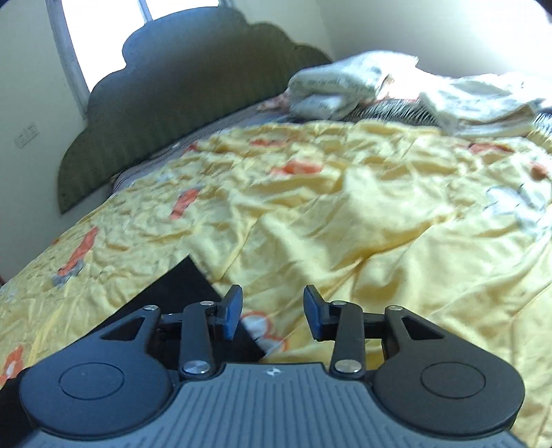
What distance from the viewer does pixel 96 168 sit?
1168 mm

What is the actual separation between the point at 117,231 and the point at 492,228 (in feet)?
1.768

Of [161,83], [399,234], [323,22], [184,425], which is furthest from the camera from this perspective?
[323,22]

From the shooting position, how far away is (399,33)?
3.840 feet

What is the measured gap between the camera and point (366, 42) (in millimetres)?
1424

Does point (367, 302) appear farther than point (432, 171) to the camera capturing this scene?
No

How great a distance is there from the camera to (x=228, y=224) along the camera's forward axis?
28.0 centimetres

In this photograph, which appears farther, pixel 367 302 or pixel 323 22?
pixel 323 22

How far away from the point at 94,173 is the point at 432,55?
2134 millimetres

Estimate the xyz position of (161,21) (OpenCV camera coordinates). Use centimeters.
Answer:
(-65.5, -122.6, 103.2)

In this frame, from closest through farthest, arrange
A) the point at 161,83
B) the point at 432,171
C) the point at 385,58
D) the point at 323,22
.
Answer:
1. the point at 432,171
2. the point at 385,58
3. the point at 161,83
4. the point at 323,22

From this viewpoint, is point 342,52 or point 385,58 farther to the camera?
point 342,52

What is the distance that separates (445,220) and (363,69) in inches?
26.87

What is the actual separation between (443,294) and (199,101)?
1.565 metres

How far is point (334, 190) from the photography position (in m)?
0.268

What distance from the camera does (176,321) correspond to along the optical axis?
0.086 meters

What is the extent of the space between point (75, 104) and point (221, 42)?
0.955m

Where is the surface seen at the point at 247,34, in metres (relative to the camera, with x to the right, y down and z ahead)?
(-0.167, -1.282, 1.326)

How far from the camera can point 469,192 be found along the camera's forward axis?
215 millimetres

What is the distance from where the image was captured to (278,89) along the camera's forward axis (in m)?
1.593

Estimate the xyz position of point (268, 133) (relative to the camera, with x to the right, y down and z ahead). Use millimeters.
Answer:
(-13, -252, 639)

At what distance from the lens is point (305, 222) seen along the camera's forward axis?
24.1cm

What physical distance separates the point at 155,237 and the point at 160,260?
0.225ft
